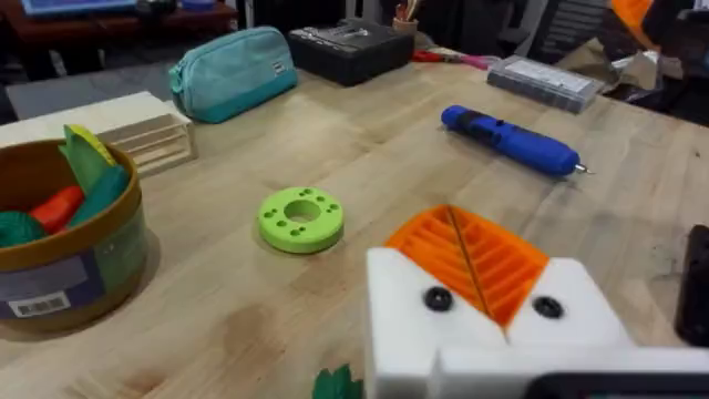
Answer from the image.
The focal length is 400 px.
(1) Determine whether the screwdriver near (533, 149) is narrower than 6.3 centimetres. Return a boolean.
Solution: True
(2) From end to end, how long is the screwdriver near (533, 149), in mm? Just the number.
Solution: 222
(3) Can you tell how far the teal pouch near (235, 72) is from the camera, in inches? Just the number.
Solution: 23.6
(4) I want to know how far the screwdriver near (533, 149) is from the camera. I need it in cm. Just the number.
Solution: 54.4
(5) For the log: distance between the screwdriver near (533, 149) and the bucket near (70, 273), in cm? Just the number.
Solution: 52.7
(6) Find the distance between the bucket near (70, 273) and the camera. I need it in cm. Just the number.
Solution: 27.3
